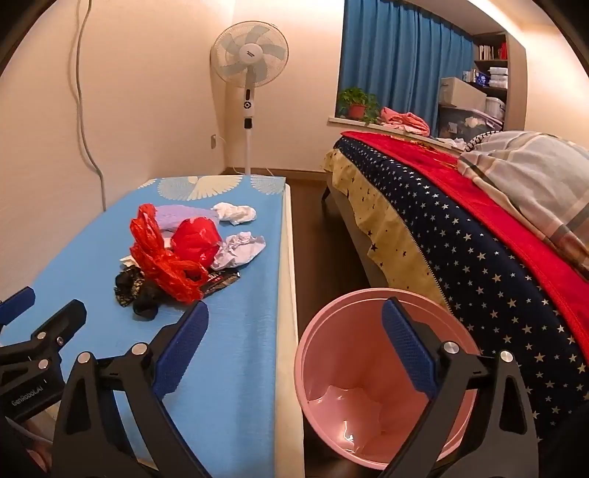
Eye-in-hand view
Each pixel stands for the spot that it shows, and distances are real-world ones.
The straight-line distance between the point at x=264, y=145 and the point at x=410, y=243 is 54.5 inches.
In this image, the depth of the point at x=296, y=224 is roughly 47.0 inches.
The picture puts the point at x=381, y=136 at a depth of 34.3 inches.
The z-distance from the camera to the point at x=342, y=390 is 15.9 inches.
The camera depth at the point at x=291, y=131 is 57.8 inches.
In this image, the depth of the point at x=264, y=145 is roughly 59.6 inches.
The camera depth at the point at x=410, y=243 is 15.7 inches.
